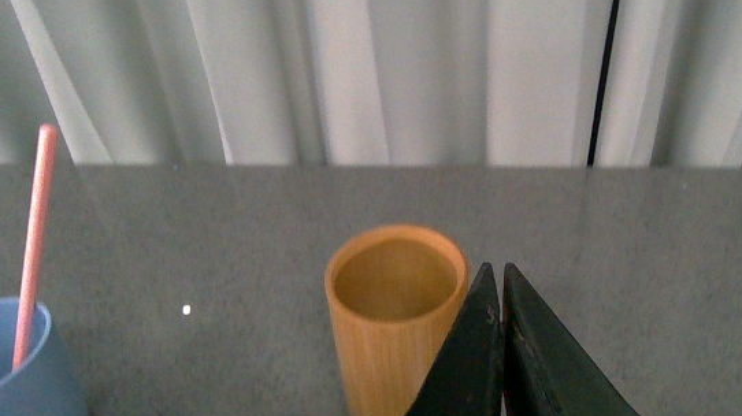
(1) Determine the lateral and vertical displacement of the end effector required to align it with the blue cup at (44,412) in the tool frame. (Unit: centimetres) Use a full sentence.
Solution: The in-plane displacement from the gripper axis to the blue cup at (44,412) amounts to 23.0 cm left and 20.7 cm down.
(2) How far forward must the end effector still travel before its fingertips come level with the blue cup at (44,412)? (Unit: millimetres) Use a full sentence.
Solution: The approach depth from the fingertips to the blue cup at (44,412) is about 114 mm.
